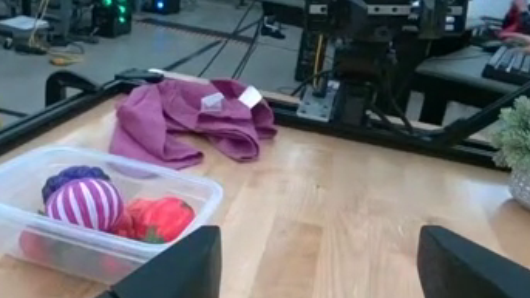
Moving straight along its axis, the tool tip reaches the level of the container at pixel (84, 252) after 0.206 m.
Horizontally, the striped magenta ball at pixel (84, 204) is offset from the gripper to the left.
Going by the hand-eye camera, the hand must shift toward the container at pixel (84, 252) down.
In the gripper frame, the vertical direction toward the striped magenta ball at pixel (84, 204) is down.
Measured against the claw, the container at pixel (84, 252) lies left.
